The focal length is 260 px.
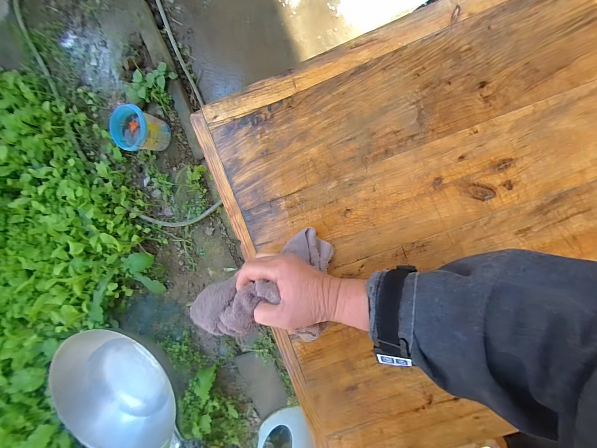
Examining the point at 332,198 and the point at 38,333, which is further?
the point at 38,333

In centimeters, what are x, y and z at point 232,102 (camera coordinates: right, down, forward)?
(-10.2, -18.8, 39.9)

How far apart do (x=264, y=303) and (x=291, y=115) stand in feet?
0.895

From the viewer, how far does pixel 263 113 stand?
1.295 feet

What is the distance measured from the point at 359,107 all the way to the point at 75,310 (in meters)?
1.253

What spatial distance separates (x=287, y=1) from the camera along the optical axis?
0.948 metres

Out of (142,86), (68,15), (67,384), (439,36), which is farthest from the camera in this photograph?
(68,15)

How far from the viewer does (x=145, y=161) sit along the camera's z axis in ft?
3.310

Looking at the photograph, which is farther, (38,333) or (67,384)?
(38,333)

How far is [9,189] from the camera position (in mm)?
966

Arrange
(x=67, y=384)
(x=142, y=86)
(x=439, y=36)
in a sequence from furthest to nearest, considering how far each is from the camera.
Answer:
(x=142, y=86) > (x=67, y=384) > (x=439, y=36)

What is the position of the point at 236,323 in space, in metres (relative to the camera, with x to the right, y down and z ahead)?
(-0.073, 0.117, 0.304)

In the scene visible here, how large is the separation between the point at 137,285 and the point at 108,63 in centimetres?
87.7

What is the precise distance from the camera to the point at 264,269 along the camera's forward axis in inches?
12.02

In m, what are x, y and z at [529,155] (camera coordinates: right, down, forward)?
(0.325, -0.096, 0.363)

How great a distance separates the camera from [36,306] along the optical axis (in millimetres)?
1014

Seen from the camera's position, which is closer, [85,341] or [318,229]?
[318,229]

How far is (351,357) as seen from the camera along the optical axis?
0.400 metres

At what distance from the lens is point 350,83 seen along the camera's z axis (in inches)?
14.93

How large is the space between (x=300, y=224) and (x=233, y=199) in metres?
0.114

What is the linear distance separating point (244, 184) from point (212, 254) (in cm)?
64.7

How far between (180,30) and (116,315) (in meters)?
1.160

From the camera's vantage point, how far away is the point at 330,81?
0.381 metres
